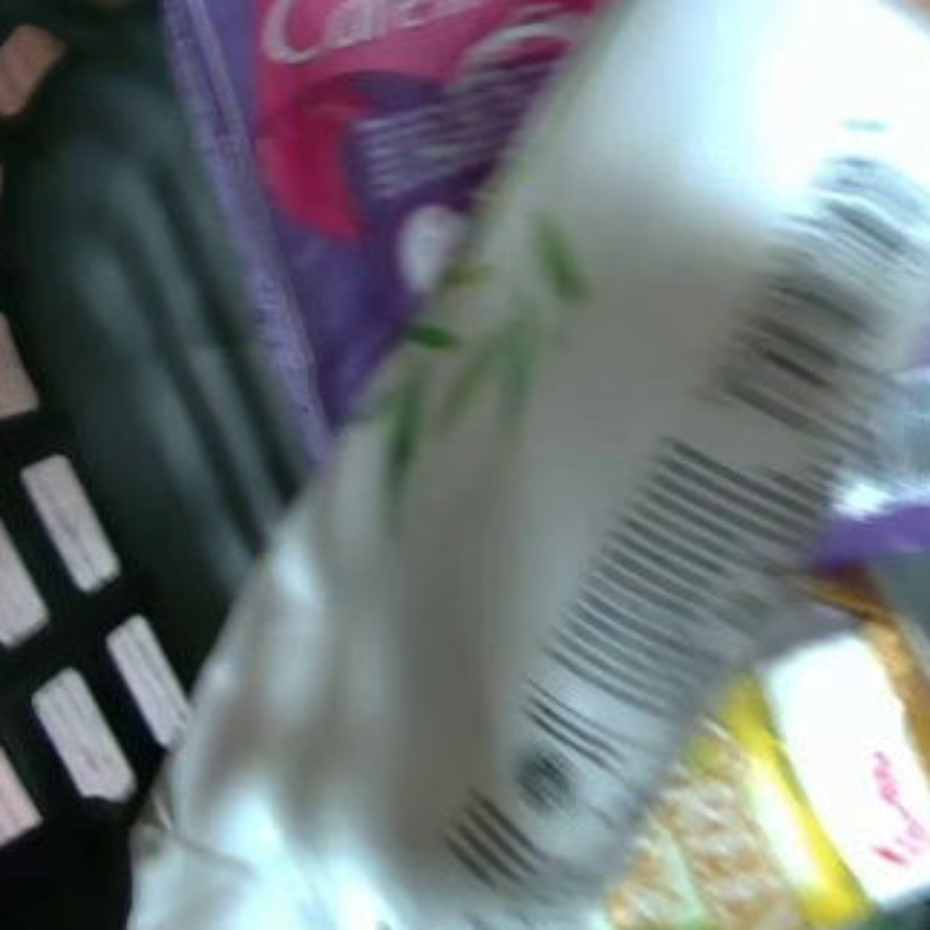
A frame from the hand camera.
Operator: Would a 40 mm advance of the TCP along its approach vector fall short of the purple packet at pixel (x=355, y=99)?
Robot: Yes.
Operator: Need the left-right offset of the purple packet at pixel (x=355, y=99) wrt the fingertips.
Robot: 24 mm left.
